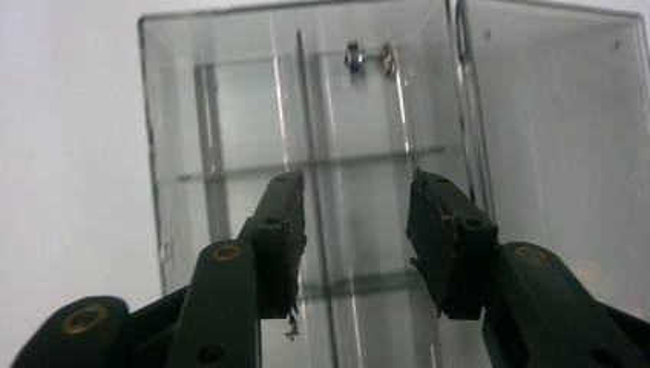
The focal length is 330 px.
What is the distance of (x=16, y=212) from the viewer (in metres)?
0.17

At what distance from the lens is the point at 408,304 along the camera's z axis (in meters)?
0.17

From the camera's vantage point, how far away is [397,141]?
0.569ft

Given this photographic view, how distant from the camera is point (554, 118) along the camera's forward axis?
177 mm

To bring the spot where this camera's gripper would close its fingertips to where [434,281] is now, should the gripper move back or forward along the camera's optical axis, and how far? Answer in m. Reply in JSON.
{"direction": "back", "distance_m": 0.032}

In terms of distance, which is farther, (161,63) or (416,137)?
(416,137)

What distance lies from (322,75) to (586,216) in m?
0.16

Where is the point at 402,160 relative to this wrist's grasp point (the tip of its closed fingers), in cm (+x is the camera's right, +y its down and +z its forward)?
(3.2, -1.9, 6.1)

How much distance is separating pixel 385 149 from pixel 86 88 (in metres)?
0.16

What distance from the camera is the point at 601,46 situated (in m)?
0.18

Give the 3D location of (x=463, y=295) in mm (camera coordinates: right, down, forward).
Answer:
(31, 25, 75)

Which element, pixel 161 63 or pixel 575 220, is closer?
pixel 161 63

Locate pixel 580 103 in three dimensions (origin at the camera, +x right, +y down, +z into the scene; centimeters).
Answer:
(13.7, -4.3, 17.7)

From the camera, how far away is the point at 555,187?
0.573 ft

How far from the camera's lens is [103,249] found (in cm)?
16.7

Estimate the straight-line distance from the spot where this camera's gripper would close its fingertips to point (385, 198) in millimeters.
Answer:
64

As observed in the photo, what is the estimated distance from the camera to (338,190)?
172 millimetres

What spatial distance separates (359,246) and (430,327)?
0.06 meters

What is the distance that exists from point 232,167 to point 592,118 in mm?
192

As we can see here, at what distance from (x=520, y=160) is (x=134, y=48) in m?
0.21

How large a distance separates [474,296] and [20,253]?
0.21 m

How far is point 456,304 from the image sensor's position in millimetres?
75

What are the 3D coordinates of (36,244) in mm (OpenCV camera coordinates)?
(-145, 31, 166)

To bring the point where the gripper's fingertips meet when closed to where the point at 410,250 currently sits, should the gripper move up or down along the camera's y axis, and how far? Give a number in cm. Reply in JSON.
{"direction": "down", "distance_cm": 2.8}
